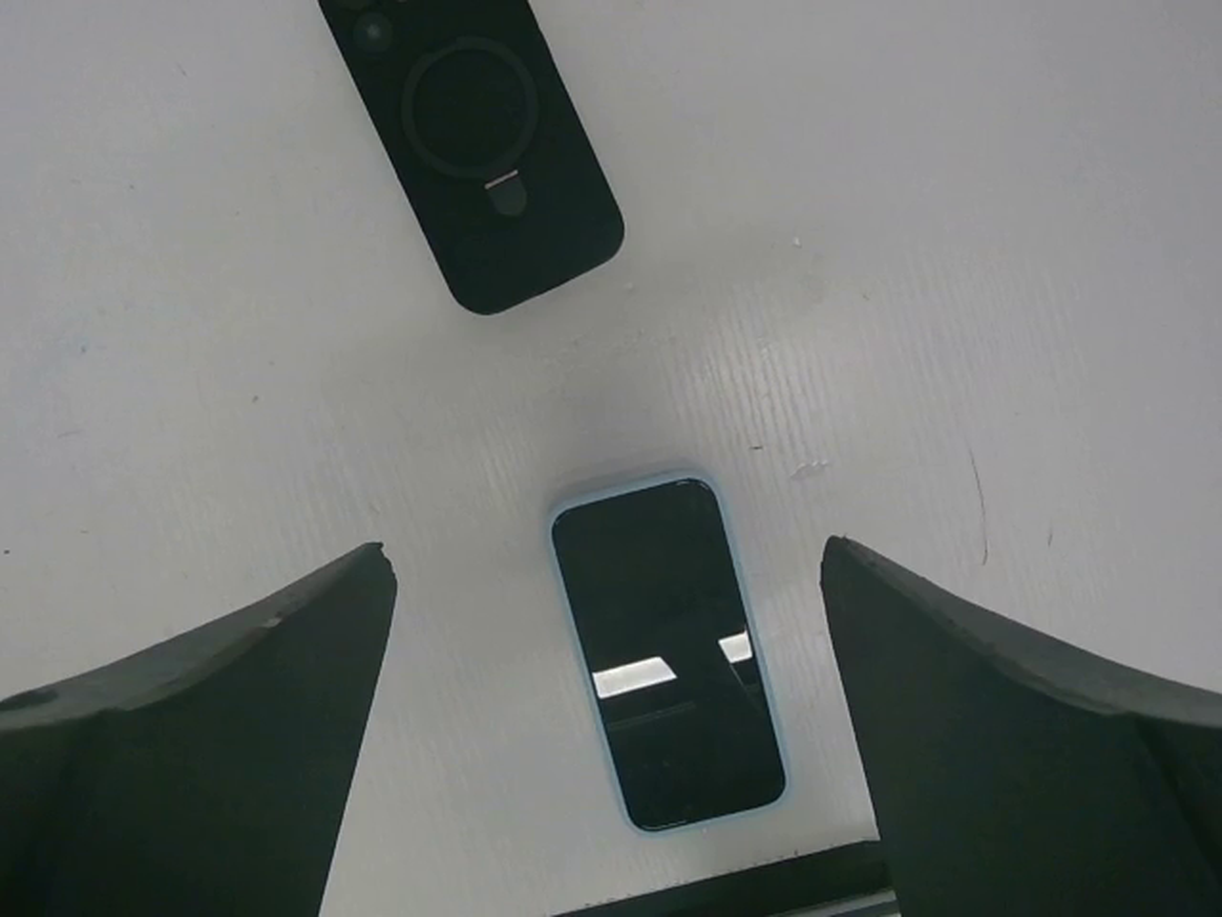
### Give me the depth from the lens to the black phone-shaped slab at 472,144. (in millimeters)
Approximately 293 mm

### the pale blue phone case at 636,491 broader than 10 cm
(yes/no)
No

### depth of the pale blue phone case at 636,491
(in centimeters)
Approximately 30 cm

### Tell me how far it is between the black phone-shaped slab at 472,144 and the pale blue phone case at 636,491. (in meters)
Approximately 0.15 m

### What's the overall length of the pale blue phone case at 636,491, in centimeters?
Approximately 14 cm

